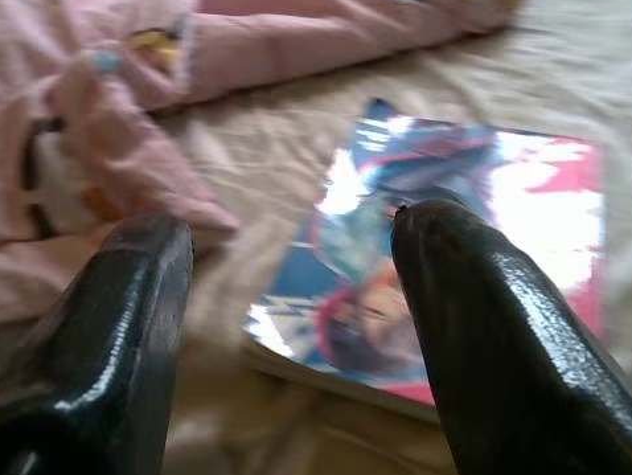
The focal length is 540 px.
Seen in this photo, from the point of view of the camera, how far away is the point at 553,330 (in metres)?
0.062

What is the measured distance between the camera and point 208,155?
14.21 inches

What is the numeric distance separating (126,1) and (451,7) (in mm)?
263

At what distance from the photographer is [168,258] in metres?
0.077

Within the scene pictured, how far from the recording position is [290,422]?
243 mm

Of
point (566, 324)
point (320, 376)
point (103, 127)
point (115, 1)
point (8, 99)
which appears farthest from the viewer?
point (115, 1)

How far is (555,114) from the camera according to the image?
0.390 m

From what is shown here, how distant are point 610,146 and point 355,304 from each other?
22.3cm

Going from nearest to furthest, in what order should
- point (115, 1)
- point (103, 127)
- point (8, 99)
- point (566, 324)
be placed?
point (566, 324), point (103, 127), point (8, 99), point (115, 1)

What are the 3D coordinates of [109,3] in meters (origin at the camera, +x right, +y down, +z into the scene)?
(-0.155, -0.174, 0.384)

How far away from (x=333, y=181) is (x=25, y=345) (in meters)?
0.268

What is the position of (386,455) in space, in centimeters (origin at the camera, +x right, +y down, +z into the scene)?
(3.0, 9.5, 23.1)

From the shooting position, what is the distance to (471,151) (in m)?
0.341

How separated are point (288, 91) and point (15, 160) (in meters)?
0.209

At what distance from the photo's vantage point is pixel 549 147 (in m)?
0.338

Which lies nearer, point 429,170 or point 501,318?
point 501,318

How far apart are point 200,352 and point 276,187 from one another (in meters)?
0.122

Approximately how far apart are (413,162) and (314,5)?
17.4 centimetres

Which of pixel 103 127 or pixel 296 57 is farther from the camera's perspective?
pixel 296 57

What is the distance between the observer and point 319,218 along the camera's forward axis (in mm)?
299

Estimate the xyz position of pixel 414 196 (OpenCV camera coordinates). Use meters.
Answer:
(0.057, -0.024, 0.311)

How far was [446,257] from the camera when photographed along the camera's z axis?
3.16 inches

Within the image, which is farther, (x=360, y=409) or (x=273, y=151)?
(x=273, y=151)
